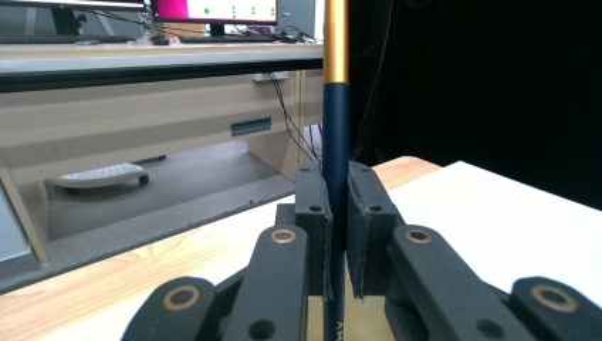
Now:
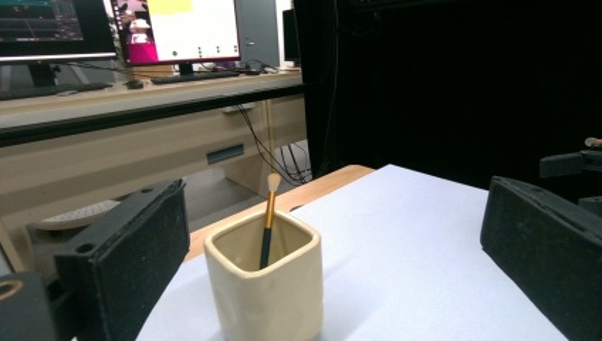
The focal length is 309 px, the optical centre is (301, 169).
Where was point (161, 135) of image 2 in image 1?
[184, 99]
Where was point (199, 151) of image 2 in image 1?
[223, 121]
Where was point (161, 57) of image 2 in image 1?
[191, 14]
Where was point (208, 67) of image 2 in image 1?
[240, 30]
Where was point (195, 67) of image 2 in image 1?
[227, 29]
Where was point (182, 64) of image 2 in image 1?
[213, 24]
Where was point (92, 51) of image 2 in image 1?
[119, 1]
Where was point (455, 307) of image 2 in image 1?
out of view
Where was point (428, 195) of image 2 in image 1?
[525, 209]
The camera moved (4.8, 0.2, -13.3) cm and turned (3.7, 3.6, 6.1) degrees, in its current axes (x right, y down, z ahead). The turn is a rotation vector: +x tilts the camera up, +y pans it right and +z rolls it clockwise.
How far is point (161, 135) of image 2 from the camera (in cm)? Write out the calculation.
Match in image 1: (184, 99)
Lens distortion: small
Without the rotation = (184, 99) rotated by (-3.7, -3.6, -6.1) degrees = (157, 132)
Disparity in x = 157 − 161 = -4 px, too small to triangulate
Depth by eye ≈ 134.0 cm
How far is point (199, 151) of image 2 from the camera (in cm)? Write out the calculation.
Match in image 1: (223, 121)
Lens distortion: small
Without the rotation = (223, 121) rotated by (-3.7, -3.6, -6.1) degrees = (199, 150)
Disparity in y = 150 − 151 = -1 px, too small to triangulate
Depth by eye ≈ 148.3 cm
